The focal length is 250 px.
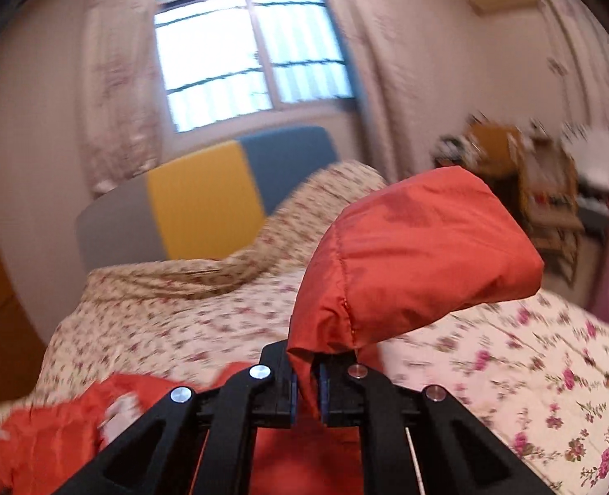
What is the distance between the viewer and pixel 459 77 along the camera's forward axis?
4.404 ft

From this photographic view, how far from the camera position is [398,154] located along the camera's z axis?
1160 mm

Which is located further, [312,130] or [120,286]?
[312,130]

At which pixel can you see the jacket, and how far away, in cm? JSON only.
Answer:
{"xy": [411, 257], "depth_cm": 8.2}

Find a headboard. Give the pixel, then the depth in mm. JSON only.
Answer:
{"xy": [205, 203], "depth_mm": 852}

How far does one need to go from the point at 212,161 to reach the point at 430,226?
3.047 feet

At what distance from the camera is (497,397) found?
152 mm

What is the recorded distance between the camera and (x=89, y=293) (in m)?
0.702

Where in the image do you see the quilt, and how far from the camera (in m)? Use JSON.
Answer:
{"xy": [510, 356], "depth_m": 0.184}

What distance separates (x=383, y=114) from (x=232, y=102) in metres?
0.834

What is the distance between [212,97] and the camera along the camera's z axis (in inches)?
47.29

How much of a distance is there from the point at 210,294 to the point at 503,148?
6.104ft

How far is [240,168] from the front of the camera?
2.933 feet

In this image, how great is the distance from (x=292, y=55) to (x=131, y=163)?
3.765ft

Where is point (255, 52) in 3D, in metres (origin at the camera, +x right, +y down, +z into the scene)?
(-0.265, -1.076, 1.072)

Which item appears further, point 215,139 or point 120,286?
point 215,139

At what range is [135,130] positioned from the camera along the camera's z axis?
2.680ft

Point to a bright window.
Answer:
(242, 59)

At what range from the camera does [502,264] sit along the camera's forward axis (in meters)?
0.076

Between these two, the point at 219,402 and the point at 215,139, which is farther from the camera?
the point at 215,139

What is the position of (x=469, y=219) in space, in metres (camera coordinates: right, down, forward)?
(0.069, -0.013, 0.090)
